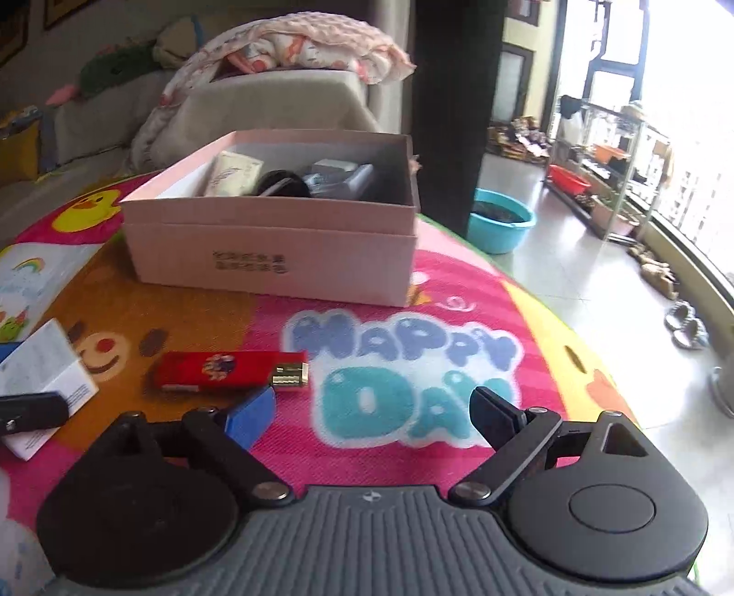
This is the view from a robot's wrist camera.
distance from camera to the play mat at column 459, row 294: 23.9 cm
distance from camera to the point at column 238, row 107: 39.5 cm
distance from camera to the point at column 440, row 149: 93.0 cm
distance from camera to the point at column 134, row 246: 19.6 cm
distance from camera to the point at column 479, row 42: 70.9 cm
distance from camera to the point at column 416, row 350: 19.2 cm
